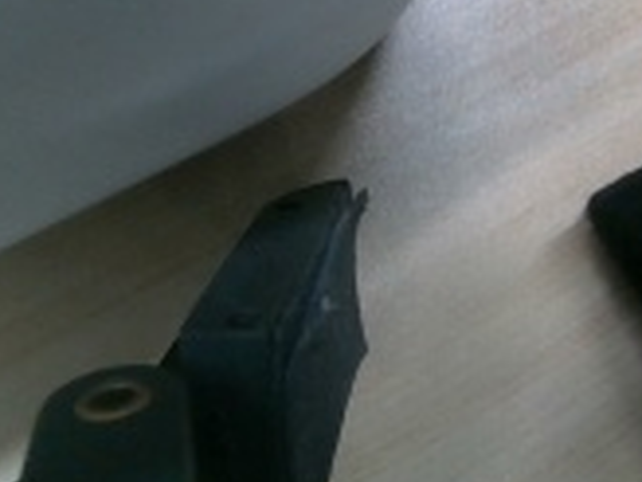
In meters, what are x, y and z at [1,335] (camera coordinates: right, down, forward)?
(-0.040, 0.012, 0.117)

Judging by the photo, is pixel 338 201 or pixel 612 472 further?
pixel 612 472

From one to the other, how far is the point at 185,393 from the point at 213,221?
2.14 inches

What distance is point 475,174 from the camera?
12.5 cm

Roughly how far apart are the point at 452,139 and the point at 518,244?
1.9cm

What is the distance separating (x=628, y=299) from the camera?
126 mm

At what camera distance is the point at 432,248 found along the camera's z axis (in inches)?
4.86

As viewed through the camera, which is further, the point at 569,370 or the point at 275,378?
the point at 569,370

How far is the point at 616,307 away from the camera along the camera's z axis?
0.411ft

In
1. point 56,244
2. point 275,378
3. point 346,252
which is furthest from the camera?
point 56,244

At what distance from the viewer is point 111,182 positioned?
107 mm

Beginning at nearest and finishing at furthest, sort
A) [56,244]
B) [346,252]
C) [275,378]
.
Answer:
1. [275,378]
2. [346,252]
3. [56,244]

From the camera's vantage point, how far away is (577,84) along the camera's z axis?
0.13 meters

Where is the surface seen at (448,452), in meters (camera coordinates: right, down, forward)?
(0.018, 0.030, 0.120)

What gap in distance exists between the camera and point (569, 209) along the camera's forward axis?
0.414 ft

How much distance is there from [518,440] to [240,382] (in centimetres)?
6.4

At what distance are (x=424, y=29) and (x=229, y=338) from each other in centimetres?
7.3

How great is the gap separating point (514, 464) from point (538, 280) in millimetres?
27

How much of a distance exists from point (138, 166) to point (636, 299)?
74 mm

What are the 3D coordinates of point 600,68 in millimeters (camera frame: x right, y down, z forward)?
(45, -28, 130)

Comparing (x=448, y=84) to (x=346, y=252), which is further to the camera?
(x=448, y=84)

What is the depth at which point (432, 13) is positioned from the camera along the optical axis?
0.418 ft

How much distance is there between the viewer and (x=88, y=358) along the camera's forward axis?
117mm
